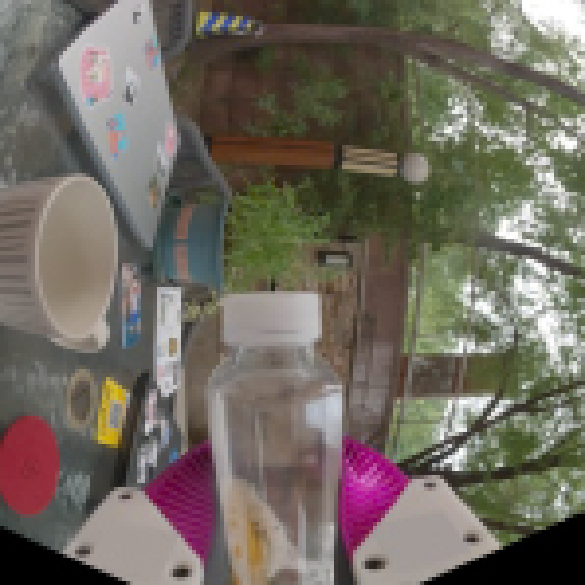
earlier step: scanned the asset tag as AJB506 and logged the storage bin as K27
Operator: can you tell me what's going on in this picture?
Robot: it's a sideways view of an outdoor table with a mug, a stickered laptop, a potted plant and a clear bottle with a white cap near the gripper, with trees and a brick wall behind.
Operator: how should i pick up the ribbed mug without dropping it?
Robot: hold it by the handle or grip it firmly around the body, keeping it upright in case there's anything inside.
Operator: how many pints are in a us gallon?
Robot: there are 8 us pints in a us gallon.
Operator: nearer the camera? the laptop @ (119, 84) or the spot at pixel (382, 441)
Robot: The laptop @ (119, 84)
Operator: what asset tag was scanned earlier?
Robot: AJB506
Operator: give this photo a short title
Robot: gripper view of an outdoor table
